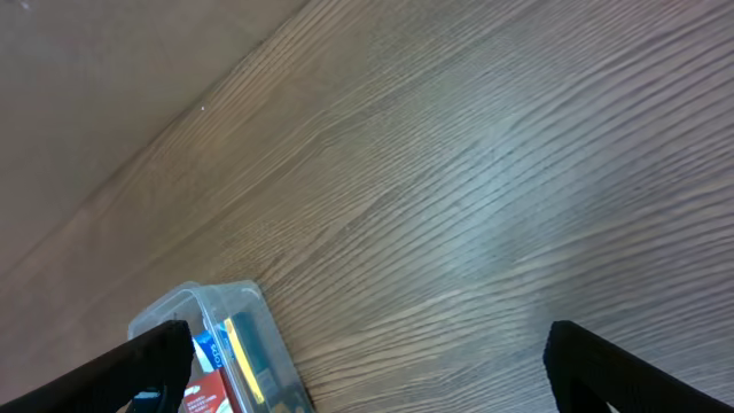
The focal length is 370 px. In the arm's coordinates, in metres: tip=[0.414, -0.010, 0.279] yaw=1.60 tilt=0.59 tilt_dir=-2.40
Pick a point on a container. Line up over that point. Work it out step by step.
Container: at (225, 308)
Going straight down, the gripper lands at: (485, 244)
Gap right in the picture ≈ -0.274 m
Gap up in the picture ≈ -0.081 m
Picture right, in the arm's axes = (cos(yaw), sin(yaw)) = (cos(1.60), sin(1.60)) = (-0.029, 1.000)
Picture up, in the arm's axes = (-sin(yaw), cos(yaw)) = (-1.000, -0.029)
Move = gap right * picture right + gap up * picture up = -0.274 * (-0.029, 1.000) + (-0.081) * (-1.000, -0.029) = (0.089, -0.272) m
Goal = tip + move = (0.414, -0.010) + (0.089, -0.272) = (0.503, -0.282) m
Length of the move = sqrt(0.089^2 + (-0.272)^2) = 0.286 m
Already lined up (within 0.02 m)? 0.286 >= 0.02, so no
